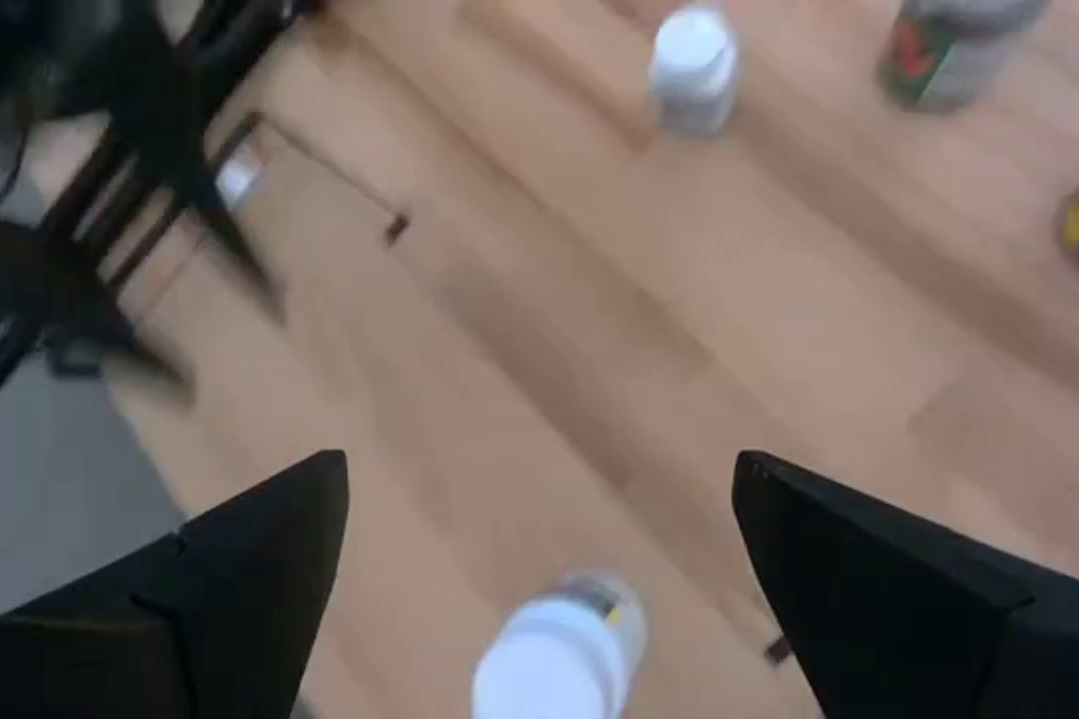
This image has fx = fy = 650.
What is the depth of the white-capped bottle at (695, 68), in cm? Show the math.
Real size ≈ 5.3 cm
Opposite edges: (650, 68), (738, 68)
Apparent size = 738 - 650 = 88 px
Depth = focal length · real size / apparent size = 650 · 5.3 / 88 = 39.1 cm
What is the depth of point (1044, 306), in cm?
36.9
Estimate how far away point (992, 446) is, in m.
0.370
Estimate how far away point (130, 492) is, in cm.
159.5
